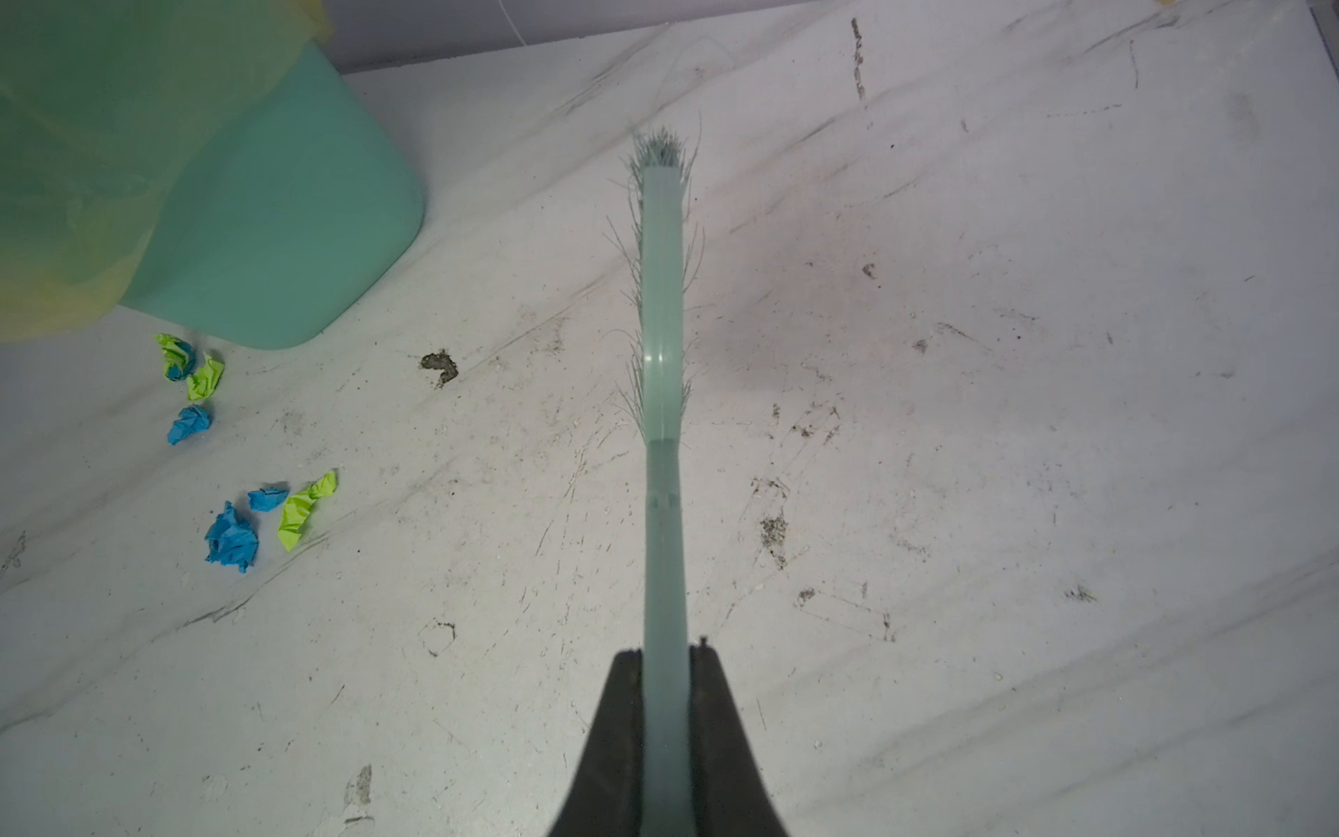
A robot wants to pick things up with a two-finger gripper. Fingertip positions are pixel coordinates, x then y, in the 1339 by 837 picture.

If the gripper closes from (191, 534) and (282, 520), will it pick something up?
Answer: Yes

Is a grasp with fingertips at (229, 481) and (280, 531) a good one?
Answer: No

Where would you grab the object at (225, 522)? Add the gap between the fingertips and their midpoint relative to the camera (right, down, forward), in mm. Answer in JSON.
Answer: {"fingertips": [[205, 510], [255, 561]], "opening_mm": 61, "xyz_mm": [-303, 86, 331]}

